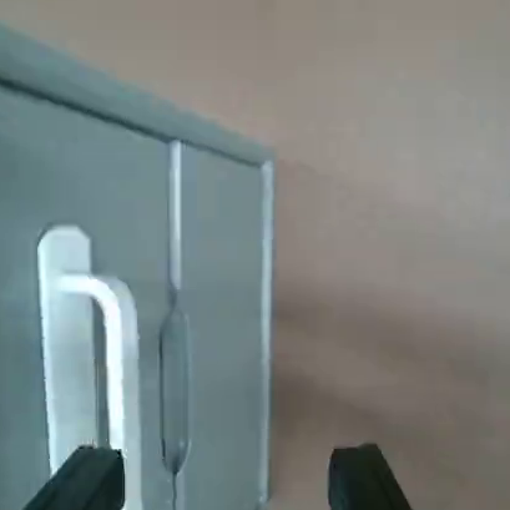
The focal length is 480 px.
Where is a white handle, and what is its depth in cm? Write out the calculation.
Location: (66, 279)
Edges: (48, 415), (139, 410)
Apparent size = √((139 − 48)² + (415 − 410)²) = 91 px
Real size ≈ 3.9 cm
Depth = focal length × real size ÷ apparent size = 480 × 3.9 ÷ 91 = 20.6 cm
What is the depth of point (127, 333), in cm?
20.5
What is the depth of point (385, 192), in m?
0.402
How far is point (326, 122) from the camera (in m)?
0.411
